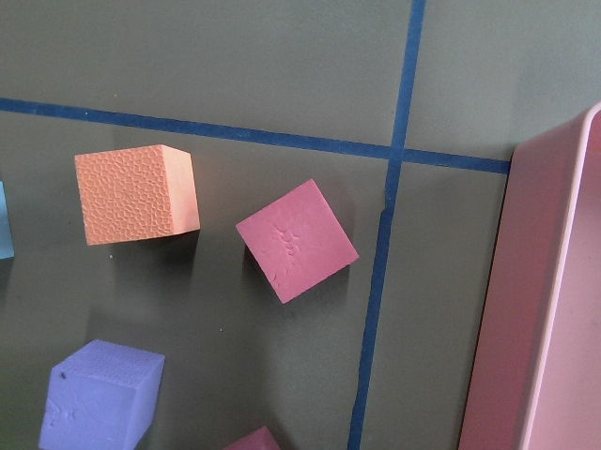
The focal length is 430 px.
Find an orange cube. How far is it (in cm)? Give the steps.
Position in the image: (136, 191)
Opposite edges: (81, 201), (194, 186)
Apparent size = √((194 - 81)² + (201 - 186)²) = 114 px
Real size ≈ 8.0 cm
Distance from the camera = focal length · real size / apparent size = 430 · 8.0 / 114 = 30.2 cm
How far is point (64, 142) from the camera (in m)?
0.34
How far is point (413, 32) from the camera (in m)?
0.33
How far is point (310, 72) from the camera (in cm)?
33.4
